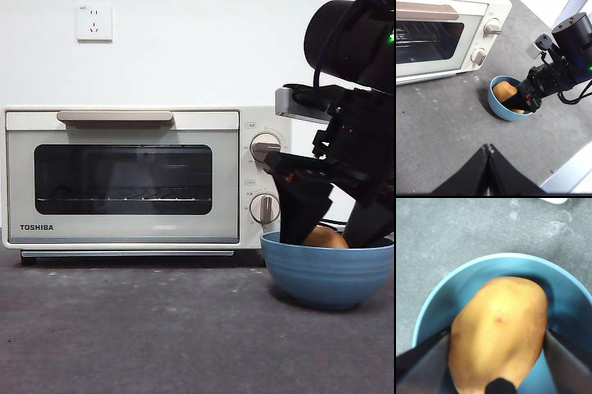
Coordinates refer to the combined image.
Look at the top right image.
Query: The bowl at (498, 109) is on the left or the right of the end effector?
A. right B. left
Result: A
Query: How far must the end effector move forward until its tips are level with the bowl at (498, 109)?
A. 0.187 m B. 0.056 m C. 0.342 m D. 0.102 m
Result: C
